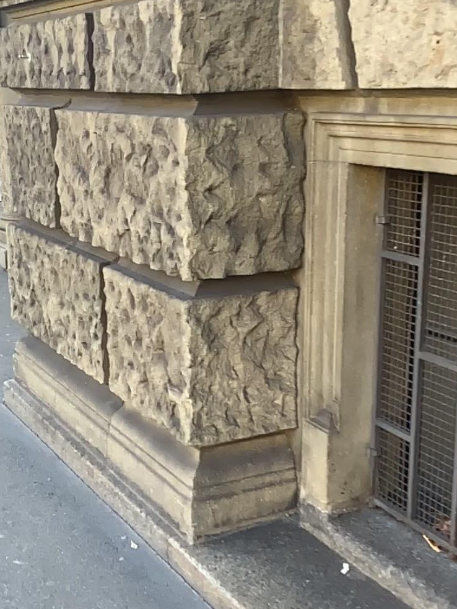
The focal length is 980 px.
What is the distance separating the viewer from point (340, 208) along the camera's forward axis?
9.01ft

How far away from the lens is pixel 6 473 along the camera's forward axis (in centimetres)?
367

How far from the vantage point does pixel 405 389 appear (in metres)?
2.83

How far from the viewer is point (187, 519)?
295cm

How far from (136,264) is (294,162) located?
0.63 meters

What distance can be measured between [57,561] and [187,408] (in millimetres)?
653

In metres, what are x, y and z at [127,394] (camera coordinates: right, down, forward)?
(-0.34, 0.30, 3.28)

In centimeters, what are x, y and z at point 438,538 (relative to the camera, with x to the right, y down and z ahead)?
(57, 64, 270)

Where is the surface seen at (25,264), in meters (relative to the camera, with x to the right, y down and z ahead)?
(-0.85, -0.17, 4.06)

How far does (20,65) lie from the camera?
3.74 metres

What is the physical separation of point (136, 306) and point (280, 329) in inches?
20.2

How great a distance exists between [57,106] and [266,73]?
113 centimetres

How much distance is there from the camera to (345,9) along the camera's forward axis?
8.13 feet

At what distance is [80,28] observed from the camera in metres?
3.23

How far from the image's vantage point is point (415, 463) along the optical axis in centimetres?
283

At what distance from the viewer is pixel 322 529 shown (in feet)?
9.39
